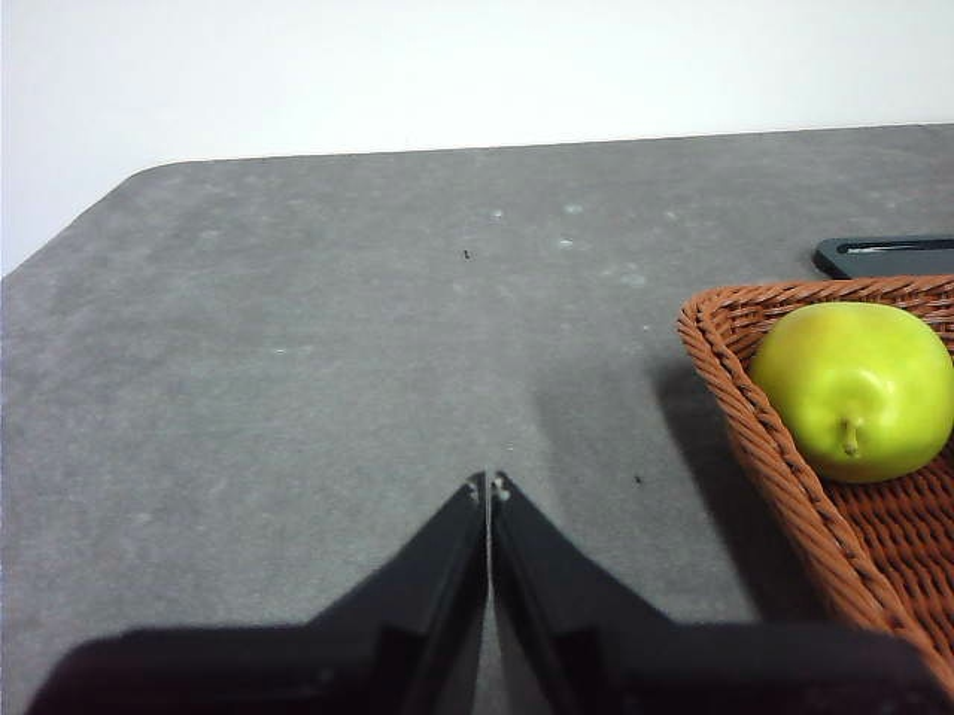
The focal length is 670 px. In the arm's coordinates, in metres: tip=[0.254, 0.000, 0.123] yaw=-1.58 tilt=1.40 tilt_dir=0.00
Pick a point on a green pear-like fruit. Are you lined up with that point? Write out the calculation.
Green pear-like fruit: pixel (856, 376)
Where the gripper would land if it went straight down: below the picture
Offset right in the picture ≈ 0.125 m
Offset up in the picture ≈ 0.098 m
Picture right, in the arm's axes = (cos(yaw), sin(yaw)) = (cos(-1.58), sin(-1.58)) = (-0.009, -1.000)
Picture up, in the arm's axes = (-sin(yaw), cos(yaw)) = (1.000, -0.009)
Move = offset right × picture right + offset up × picture up = 0.125 × (-0.009, -1.000) + 0.098 × (1.000, -0.009) = (0.097, -0.126) m
Goal = tip + move = (0.254, 0.000) + (0.097, -0.126) = (0.351, -0.126) m
Length of the move = √(0.097² + (-0.126)²) = 0.159 m
Lined up (within 0.02 m)? 0.159 ≥ 0.02, so no
